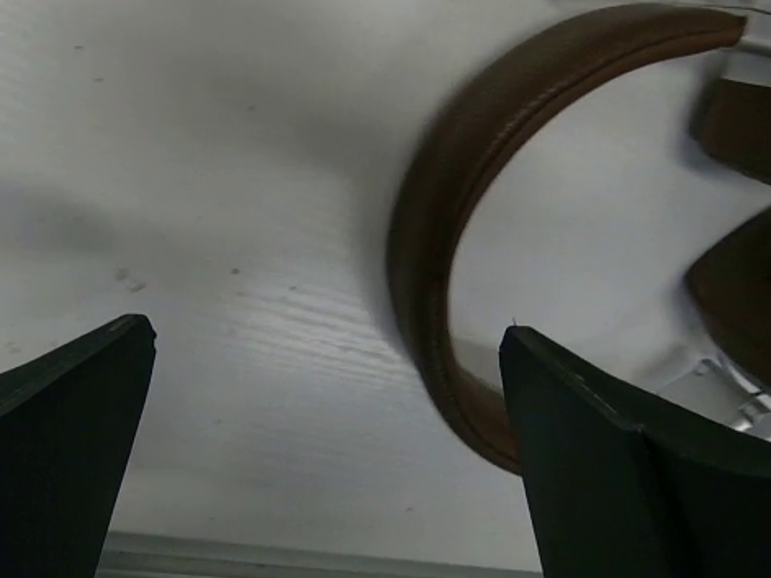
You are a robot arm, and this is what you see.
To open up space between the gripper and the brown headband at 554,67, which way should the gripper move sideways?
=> left
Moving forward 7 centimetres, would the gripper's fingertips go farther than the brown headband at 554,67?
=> yes
